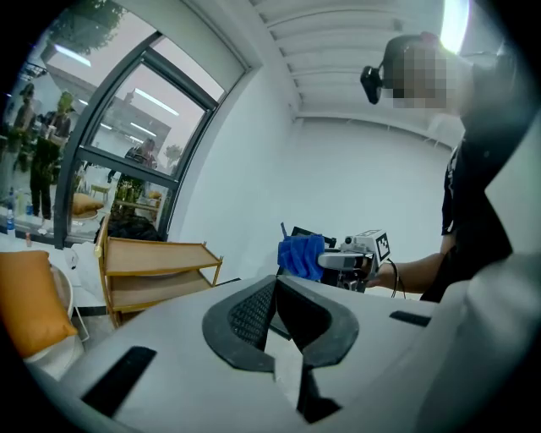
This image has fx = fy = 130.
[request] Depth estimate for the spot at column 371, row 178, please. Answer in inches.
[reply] 49.3 inches.
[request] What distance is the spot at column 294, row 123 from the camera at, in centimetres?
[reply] 176.5 centimetres.
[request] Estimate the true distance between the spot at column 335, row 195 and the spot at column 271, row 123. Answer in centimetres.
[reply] 115.1 centimetres.
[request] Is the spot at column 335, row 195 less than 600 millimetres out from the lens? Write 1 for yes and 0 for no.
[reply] 0
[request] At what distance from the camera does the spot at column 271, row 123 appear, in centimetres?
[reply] 135.1 centimetres.
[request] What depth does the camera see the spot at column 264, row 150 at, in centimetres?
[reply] 138.7 centimetres.
